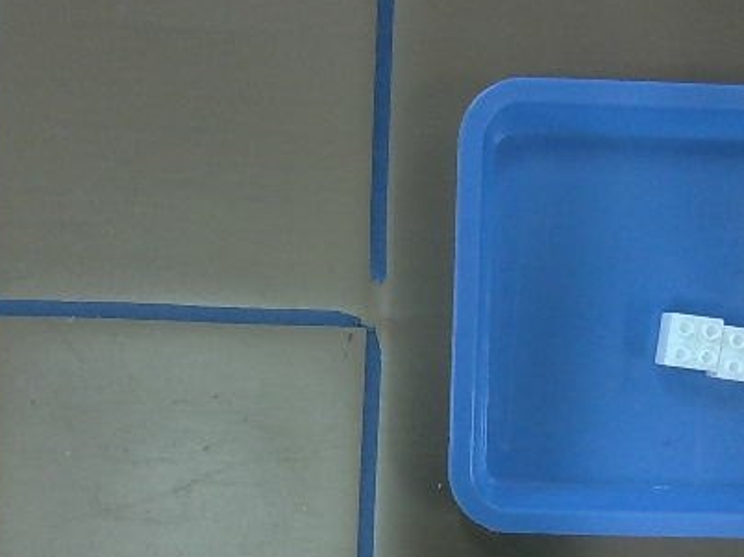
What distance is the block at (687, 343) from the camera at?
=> The depth is 51.8 centimetres.
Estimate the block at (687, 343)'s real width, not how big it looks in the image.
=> I'd say 3.5 centimetres.
